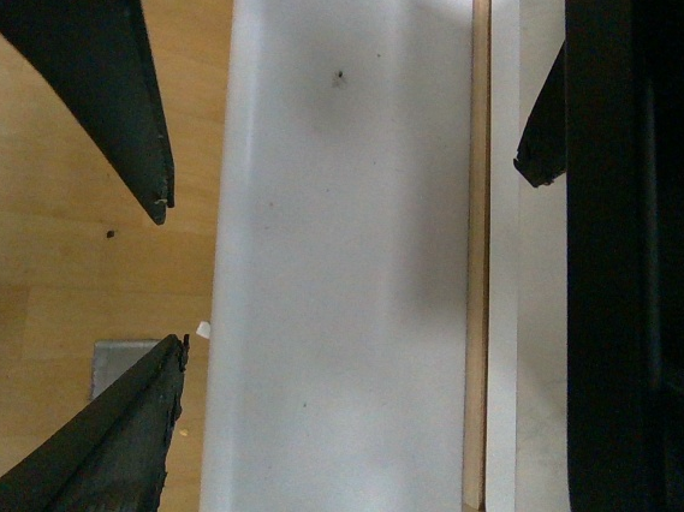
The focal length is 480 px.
In the approach direction, what's the distance between the fingertips and the light wood strip at <477, 237>? Measure in mm.
182 millimetres
Relative to the hand, does the light wood strip at <477, 237> fall on the left or right?
right
